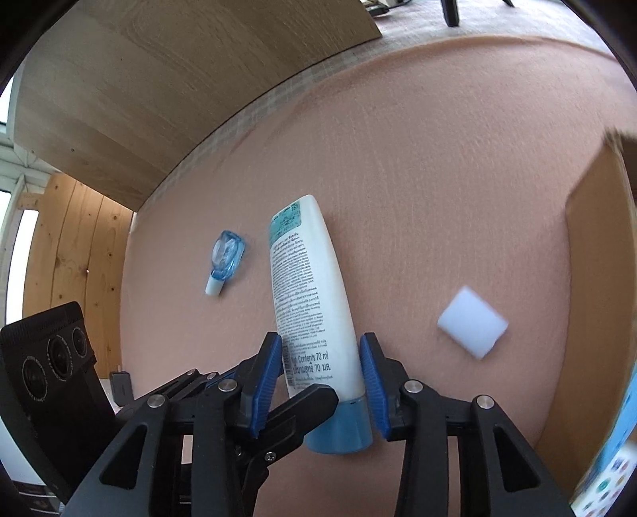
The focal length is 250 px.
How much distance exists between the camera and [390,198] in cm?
11.3

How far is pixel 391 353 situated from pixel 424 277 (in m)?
0.036

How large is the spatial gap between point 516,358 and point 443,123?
116mm

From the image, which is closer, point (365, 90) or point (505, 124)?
point (505, 124)

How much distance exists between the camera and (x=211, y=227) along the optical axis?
21.5cm

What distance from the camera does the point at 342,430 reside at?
0.101m

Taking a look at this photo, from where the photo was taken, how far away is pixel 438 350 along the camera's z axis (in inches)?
3.45

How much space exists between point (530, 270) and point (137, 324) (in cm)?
48.2

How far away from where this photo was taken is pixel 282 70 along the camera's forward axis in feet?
0.730

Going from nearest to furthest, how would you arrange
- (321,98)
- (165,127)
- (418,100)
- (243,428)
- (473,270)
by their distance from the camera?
(243,428) < (473,270) < (418,100) < (321,98) < (165,127)

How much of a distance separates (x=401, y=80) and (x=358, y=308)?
14.8 centimetres

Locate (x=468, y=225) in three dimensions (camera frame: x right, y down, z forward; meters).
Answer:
(0.062, -0.020, 0.088)

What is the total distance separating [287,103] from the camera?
19.2 cm

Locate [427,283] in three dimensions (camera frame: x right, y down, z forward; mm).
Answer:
(44, 4, 95)

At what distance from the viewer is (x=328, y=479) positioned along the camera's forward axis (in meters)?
0.105

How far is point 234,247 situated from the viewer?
0.543 ft

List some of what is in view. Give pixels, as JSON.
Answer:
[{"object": "small white foam block", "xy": [472, 328]}]

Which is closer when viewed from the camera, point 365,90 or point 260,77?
point 365,90
